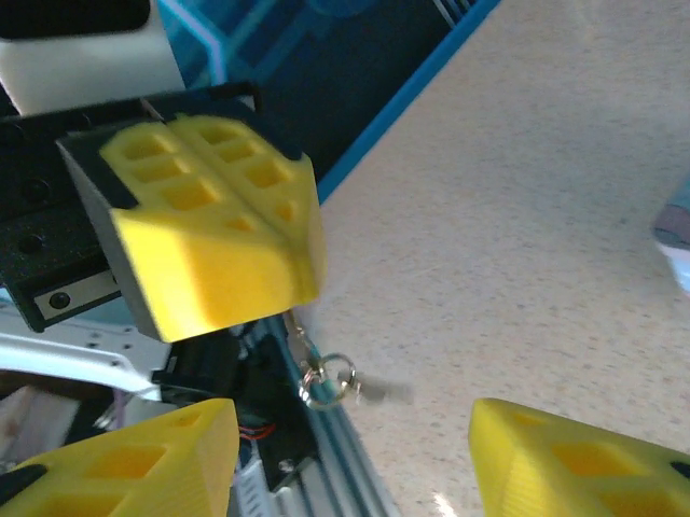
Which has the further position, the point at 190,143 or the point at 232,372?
the point at 232,372

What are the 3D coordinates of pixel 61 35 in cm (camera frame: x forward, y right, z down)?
(11.8, -8.0, -6.4)

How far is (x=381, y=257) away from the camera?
1.684 ft

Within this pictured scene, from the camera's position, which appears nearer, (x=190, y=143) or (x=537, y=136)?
(x=190, y=143)

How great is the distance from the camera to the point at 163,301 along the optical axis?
9.2 centimetres

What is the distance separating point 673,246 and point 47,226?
11.52 inches

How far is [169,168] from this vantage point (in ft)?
0.33

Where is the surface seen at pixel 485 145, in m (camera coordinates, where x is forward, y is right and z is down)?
(0.489, 0.162, -0.136)

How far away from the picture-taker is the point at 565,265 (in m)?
0.35

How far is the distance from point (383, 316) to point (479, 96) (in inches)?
12.45

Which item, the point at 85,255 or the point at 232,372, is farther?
the point at 232,372

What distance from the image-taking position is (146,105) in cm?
12.3

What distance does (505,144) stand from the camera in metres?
0.47

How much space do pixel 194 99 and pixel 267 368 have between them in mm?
414

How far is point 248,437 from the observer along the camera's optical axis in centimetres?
46.7

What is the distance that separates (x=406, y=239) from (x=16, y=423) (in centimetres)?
65.2

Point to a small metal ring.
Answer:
(325, 377)

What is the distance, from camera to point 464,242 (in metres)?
0.44
